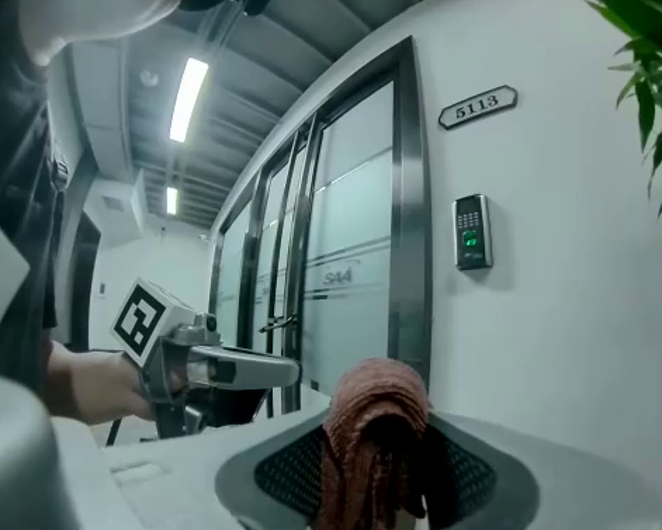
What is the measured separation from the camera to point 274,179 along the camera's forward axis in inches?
80.15

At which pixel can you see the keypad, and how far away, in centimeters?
(471, 231), 43.7 centimeters

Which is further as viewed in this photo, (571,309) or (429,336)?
(429,336)

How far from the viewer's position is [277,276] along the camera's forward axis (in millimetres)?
1312

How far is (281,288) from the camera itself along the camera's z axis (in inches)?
49.24

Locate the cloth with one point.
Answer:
(374, 453)

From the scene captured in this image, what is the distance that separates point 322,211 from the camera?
1.19 meters

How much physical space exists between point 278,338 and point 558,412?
1.24m

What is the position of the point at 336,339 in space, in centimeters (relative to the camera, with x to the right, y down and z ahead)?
(1.7, 31.5, 87.3)

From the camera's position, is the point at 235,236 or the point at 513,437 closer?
the point at 513,437

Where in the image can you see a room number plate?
[477, 108]

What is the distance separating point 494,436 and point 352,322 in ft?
2.60

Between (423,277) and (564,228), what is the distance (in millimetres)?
355

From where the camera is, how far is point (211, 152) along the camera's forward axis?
2.98 metres

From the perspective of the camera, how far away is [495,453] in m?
0.04

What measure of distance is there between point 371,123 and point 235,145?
2.57 meters

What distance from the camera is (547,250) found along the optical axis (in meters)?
0.31

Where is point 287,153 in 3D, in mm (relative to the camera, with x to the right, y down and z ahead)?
(-423, -1024, 1947)

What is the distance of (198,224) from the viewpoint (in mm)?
4614

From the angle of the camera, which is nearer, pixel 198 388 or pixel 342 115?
pixel 198 388
